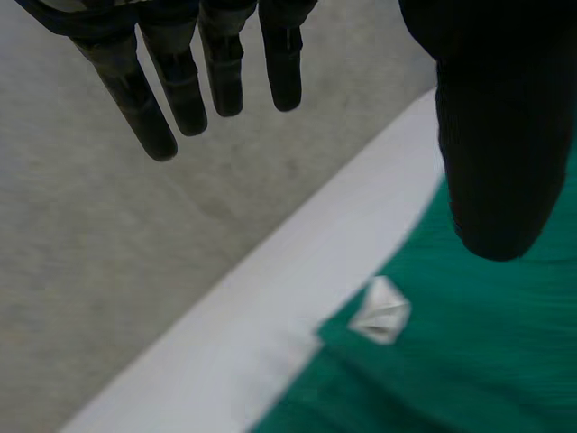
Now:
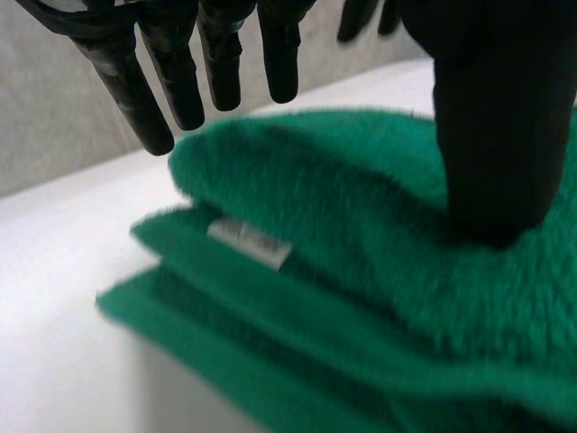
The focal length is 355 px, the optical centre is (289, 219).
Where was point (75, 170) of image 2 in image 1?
[200, 296]
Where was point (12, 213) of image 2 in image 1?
[172, 353]
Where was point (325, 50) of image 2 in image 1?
[361, 111]
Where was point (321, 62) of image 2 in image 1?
[362, 121]
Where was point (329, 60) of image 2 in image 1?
[368, 117]
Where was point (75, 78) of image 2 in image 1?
[179, 220]
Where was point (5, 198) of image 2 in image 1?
[156, 341]
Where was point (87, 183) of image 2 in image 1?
[219, 304]
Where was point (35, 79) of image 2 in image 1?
[152, 233]
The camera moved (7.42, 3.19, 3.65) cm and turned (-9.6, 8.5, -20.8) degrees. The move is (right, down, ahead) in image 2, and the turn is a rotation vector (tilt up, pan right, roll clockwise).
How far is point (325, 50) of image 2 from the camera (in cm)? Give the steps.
Match in image 1: (361, 111)
Lens distortion: small
Without the rotation = (361, 111) rotated by (9.6, -8.5, 20.8) degrees = (357, 72)
Parallax in x = 357 - 325 = 32 px
Pixels from centre = 357 - 289 = 68 px
Depth = (focal length × move right - pixels from centre × move ahead) / parallax = (355 × 7.42 - 68 × 3.65) / 32 = (2634.1 - 248.2) / 32 = 2385.9 / 32 = 74.6 cm
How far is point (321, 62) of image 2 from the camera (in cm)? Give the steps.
Match in image 1: (362, 121)
Lens distortion: small
Without the rotation = (362, 121) rotated by (9.6, -8.5, 20.8) degrees = (353, 83)
Parallax in x = 353 - 321 = 32 px
Pixels from centre = 353 - 289 = 64 px
Depth = (focal length × move right - pixels from centre × move ahead) / parallax = (355 × 7.42 - 64 × 3.65) / 32 = (2634.1 - 233.6) / 32 = 2400.5 / 32 = 75.0 cm
